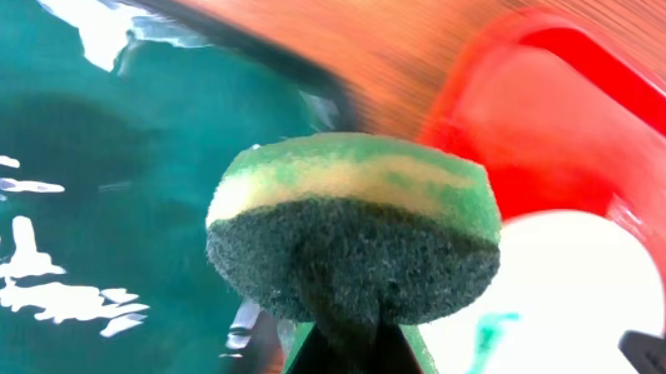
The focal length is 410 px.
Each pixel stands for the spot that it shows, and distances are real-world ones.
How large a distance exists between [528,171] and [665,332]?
177mm

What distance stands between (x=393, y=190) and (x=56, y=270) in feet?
0.587

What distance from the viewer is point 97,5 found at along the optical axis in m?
0.164

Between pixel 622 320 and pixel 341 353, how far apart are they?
0.891ft

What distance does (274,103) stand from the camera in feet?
0.604

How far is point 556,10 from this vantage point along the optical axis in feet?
0.652

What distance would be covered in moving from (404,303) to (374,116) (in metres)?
0.131

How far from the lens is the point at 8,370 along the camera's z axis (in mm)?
195

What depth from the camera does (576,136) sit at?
216 millimetres

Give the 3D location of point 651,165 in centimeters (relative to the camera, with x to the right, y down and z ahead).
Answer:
(19.1, -1.3, 23.0)

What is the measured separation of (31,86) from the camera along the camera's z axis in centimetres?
16.7

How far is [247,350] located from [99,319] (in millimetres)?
71

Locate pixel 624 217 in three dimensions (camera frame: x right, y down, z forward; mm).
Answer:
(179, 18, 236)

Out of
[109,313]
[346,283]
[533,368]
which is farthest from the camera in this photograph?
[533,368]

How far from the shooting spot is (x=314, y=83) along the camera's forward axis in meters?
0.187

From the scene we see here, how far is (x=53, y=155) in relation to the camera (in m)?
0.175

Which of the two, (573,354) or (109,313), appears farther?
(573,354)

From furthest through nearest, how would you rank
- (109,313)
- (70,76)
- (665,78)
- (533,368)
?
(533,368) → (665,78) → (109,313) → (70,76)

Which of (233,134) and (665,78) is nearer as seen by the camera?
(233,134)

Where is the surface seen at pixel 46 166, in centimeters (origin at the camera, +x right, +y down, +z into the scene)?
(-11.9, -0.8, 17.6)

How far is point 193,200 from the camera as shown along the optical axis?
0.189 metres

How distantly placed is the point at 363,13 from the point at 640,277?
241 mm

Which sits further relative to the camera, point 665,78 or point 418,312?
point 665,78
